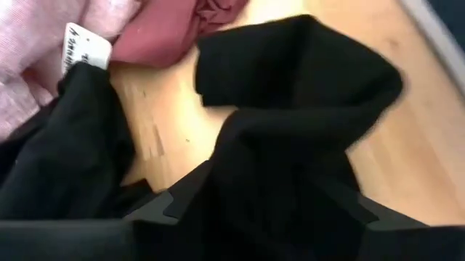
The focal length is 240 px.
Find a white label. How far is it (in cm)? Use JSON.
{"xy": [84, 48], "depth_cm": 19.4}
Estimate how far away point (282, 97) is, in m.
0.15
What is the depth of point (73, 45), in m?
0.19
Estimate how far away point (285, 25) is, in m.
0.13
